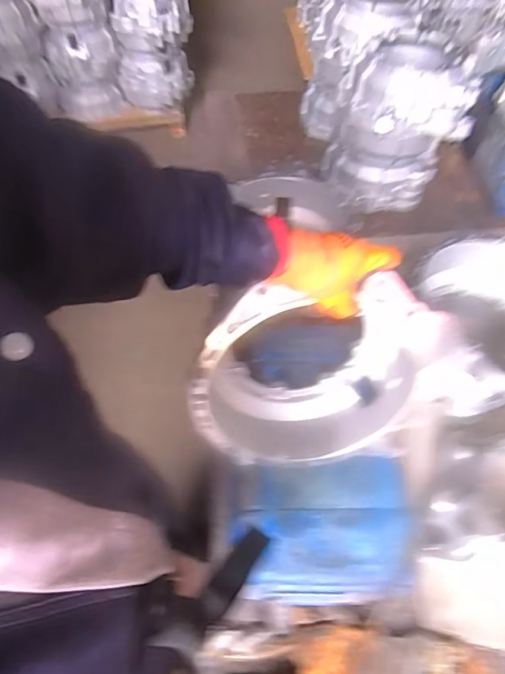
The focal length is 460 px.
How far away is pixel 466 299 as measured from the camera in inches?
42.47

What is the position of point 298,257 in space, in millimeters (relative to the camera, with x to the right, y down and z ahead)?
(45, -76, 451)

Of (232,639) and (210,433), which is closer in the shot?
(232,639)

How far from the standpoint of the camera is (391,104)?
1215 mm

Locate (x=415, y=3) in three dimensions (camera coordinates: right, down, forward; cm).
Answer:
(46.7, -94.7, 135.1)

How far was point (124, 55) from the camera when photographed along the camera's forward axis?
92.19 inches

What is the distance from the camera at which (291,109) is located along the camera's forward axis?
5.787 ft

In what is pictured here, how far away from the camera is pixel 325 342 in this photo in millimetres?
867

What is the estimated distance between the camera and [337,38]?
4.798ft

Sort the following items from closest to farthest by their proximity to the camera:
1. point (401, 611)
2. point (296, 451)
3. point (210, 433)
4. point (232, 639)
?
point (232, 639), point (210, 433), point (296, 451), point (401, 611)

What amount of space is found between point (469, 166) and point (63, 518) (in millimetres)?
1653

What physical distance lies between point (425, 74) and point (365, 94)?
15.4 cm

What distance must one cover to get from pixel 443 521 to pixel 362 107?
1045 millimetres

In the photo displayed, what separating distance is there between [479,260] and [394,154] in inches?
18.38

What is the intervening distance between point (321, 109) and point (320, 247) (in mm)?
1405

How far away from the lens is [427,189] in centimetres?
149.3

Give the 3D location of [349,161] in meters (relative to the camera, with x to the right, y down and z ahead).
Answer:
(0.296, -0.529, 1.420)

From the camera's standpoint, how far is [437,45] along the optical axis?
1.295 metres

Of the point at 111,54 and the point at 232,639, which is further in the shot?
the point at 111,54

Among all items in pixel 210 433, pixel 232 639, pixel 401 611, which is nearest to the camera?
pixel 232 639

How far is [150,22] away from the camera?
7.195 feet

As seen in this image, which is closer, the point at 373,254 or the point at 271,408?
the point at 373,254

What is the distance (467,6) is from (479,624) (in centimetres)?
259.7
